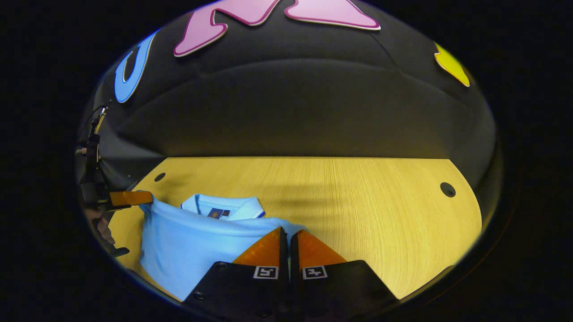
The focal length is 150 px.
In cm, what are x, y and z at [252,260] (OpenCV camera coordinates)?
(-2.3, 7.4, 7.6)

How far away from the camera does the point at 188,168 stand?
0.352m

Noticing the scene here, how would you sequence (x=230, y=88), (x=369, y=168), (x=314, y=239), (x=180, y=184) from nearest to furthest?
(x=314, y=239)
(x=230, y=88)
(x=369, y=168)
(x=180, y=184)

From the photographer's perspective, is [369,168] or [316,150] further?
[316,150]

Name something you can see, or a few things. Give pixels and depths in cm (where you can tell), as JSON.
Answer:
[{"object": "wooden table", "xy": [358, 201], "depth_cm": 19.3}, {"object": "light blue polo shirt", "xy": [188, 246]}]

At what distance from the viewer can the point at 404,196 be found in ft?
0.579

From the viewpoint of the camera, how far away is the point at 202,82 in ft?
0.624

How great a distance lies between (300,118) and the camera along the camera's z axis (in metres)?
0.239

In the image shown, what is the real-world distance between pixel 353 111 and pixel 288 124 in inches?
4.78

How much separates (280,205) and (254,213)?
0.043 m

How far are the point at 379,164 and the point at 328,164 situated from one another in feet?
0.378

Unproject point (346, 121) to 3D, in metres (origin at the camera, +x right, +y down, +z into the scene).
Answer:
(0.106, -0.087, 0.229)

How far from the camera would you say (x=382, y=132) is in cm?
22.7

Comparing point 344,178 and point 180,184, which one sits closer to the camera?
point 344,178

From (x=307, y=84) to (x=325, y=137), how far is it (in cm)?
11.9

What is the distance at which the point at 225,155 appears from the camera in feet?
1.175

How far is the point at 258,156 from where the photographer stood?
1.137 feet

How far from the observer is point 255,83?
0.195 metres
